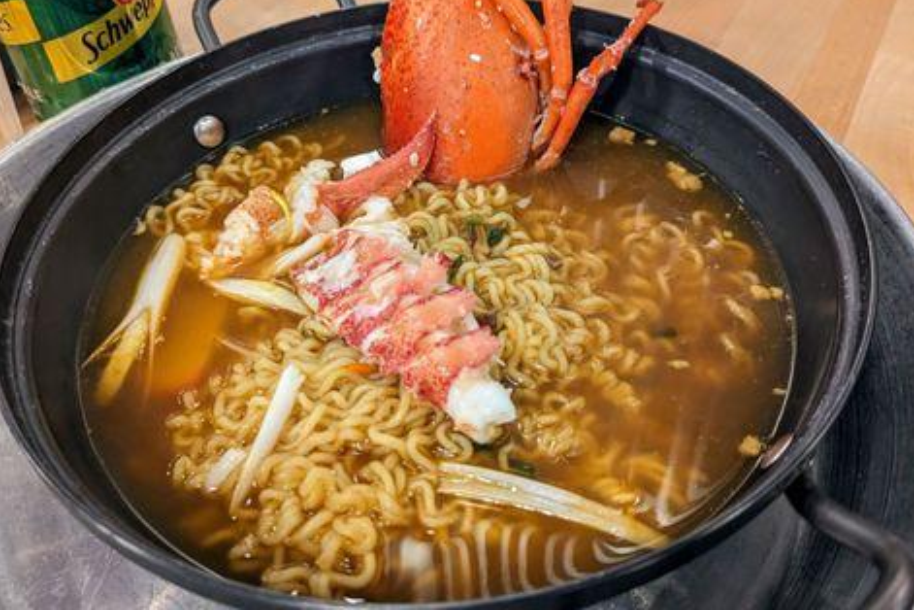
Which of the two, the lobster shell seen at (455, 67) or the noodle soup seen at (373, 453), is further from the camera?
the lobster shell
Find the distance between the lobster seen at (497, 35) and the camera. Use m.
0.405 meters
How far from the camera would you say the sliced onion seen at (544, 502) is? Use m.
0.331 meters
